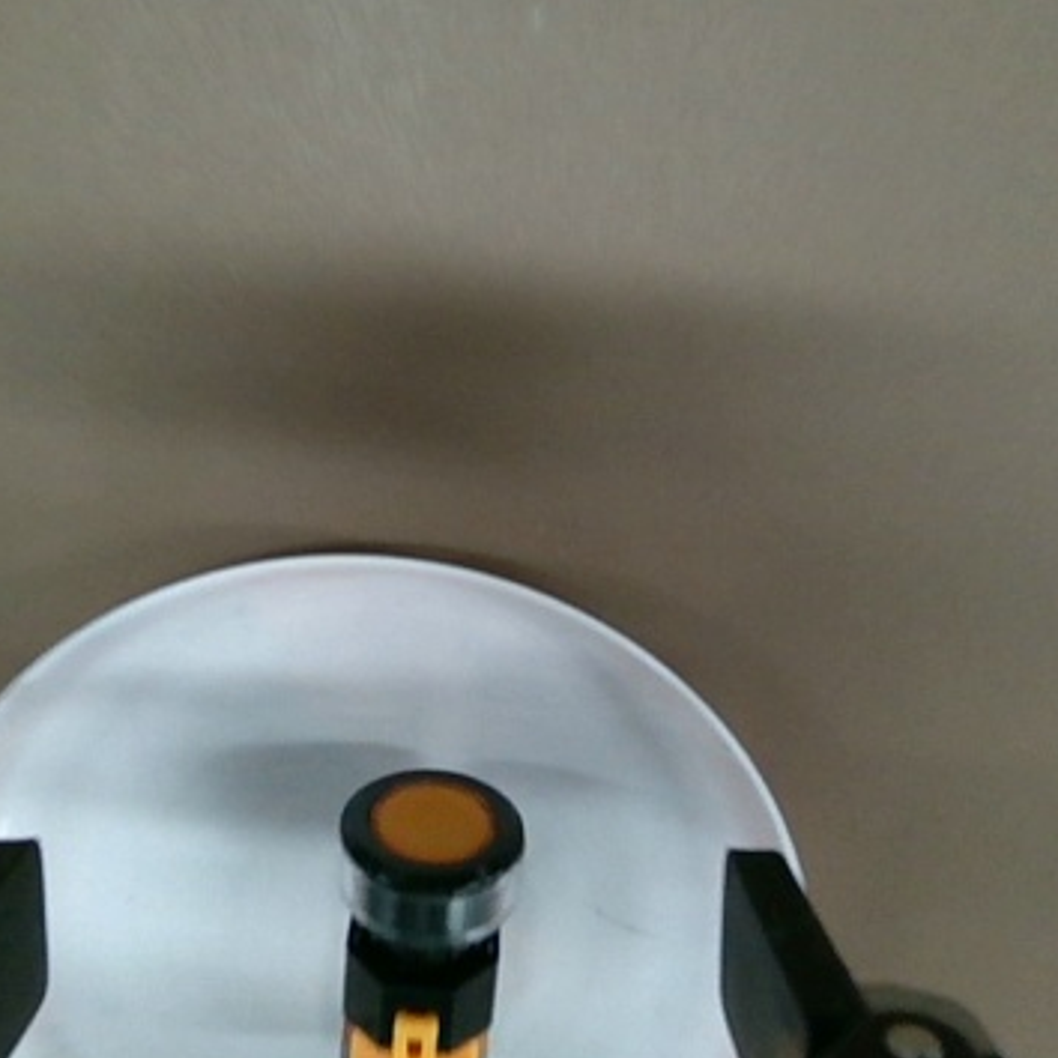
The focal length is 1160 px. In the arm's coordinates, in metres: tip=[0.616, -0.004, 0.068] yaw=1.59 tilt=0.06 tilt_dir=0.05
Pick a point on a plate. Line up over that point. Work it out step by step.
Plate: at (195, 721)
Going straight down, the gripper lands at: (412, 691)
Offset right in the picture: about -0.044 m
Offset up in the picture: about -0.006 m
Picture right, in the arm's axes = (cos(yaw), sin(yaw)) = (cos(1.59), sin(1.59)) = (-0.019, 1.000)
Picture up, in the arm's axes = (-sin(yaw), cos(yaw)) = (-1.000, -0.019)
Move = offset right * picture right + offset up * picture up = -0.044 * (-0.019, 1.000) + (-0.006) * (-1.000, -0.019) = (0.007, -0.044) m
New position = tip + move = (0.616, -0.004) + (0.007, -0.044) = (0.623, -0.048) m
Length of the move = sqrt(0.007^2 + (-0.044)^2) = 0.045 m
Lined up before moving (within 0.02 m)? 0.045 >= 0.02, so no
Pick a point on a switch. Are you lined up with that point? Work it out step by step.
Switch: at (428, 916)
Going straight down, the gripper lands at: (412, 691)
Offset right in the picture: about 0.003 m
Offset up in the picture: about -0.029 m
Picture right, in the arm's axes = (cos(yaw), sin(yaw)) = (cos(1.59), sin(1.59)) = (-0.019, 1.000)
Picture up, in the arm's axes = (-sin(yaw), cos(yaw)) = (-1.000, -0.019)
Move = offset right * picture right + offset up * picture up = 0.003 * (-0.019, 1.000) + (-0.029) * (-1.000, -0.019) = (0.029, 0.004) m
New position = tip + move = (0.616, -0.004) + (0.029, 0.004) = (0.645, 0.000) m
Length of the move = sqrt(0.029^2 + 0.004^2) = 0.029 m
Lined up (within 0.02 m)? 0.029 >= 0.02, so no
